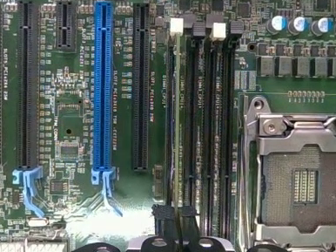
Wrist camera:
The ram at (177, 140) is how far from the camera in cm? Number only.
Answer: 19.2
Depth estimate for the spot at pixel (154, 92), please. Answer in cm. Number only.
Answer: 19.3
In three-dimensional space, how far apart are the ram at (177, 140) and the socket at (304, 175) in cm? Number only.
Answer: 7.7
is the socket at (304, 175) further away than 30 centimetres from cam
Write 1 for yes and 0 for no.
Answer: 0
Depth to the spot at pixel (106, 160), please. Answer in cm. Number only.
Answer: 18.7
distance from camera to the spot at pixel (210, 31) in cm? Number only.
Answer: 18.5
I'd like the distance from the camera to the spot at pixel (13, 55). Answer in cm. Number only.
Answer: 18.6
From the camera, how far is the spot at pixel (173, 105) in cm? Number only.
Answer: 19.3
